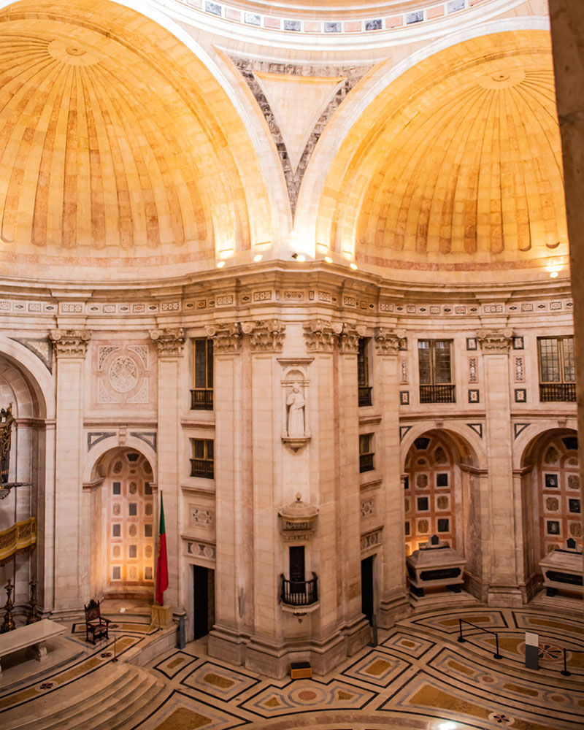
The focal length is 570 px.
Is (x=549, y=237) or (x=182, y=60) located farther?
(x=549, y=237)

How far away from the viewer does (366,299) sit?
20.8 metres

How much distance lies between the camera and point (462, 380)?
76.1 ft

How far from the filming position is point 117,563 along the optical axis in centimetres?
2262

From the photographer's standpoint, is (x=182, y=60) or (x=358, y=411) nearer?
(x=182, y=60)

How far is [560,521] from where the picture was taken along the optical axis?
77.7ft

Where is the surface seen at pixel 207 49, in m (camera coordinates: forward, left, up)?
(17.14, 2.55, 9.55)

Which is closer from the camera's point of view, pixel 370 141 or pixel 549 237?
pixel 370 141

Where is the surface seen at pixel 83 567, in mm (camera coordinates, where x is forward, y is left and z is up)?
(20578, 7570, -7358)

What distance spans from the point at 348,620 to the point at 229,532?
495 cm

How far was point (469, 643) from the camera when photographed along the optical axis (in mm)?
19250

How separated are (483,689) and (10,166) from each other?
887 inches

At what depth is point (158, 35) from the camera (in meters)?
16.5

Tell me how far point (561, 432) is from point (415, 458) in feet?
19.6

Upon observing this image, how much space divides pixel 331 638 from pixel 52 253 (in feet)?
54.4

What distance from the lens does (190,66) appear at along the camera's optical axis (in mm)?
17219

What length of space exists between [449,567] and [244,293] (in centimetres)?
1390

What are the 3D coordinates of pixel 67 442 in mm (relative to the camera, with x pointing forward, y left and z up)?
(20500, 8122, -2787)

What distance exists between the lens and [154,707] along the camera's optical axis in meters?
15.8

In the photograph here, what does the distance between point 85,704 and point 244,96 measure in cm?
1813

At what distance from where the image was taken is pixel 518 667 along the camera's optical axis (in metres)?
17.5
